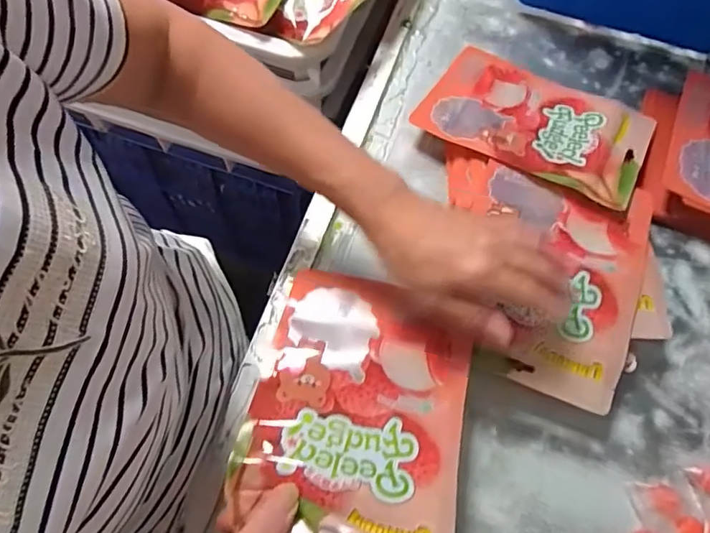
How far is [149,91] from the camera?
36.5 centimetres

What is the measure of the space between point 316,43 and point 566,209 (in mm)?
301

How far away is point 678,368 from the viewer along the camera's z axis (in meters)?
0.463

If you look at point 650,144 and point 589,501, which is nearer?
point 589,501

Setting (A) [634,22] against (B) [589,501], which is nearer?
(B) [589,501]

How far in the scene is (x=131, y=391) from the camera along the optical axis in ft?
0.952

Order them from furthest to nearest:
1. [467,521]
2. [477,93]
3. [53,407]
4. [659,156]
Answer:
[477,93], [659,156], [467,521], [53,407]

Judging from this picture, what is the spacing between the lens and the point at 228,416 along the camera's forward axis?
16.66 inches

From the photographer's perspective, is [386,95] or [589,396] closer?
[589,396]

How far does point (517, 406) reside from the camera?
1.448 ft

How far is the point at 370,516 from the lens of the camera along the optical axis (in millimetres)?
336

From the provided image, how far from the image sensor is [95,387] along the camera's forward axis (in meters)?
0.267

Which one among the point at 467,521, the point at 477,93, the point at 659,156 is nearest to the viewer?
the point at 467,521

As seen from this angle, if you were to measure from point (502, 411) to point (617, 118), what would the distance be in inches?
12.93

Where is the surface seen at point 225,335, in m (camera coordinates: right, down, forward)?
(-0.114, 0.061, 0.453)

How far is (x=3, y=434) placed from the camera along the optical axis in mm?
234

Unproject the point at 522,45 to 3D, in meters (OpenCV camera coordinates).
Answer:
(0.197, -0.259, 0.603)

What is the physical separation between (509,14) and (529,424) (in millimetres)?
467

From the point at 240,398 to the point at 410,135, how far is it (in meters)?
0.315

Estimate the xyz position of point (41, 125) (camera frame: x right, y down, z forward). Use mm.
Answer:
(-157, -71, 259)

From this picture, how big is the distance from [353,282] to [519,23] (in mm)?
398

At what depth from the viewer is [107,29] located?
0.964 ft

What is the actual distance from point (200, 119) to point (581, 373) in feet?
1.157
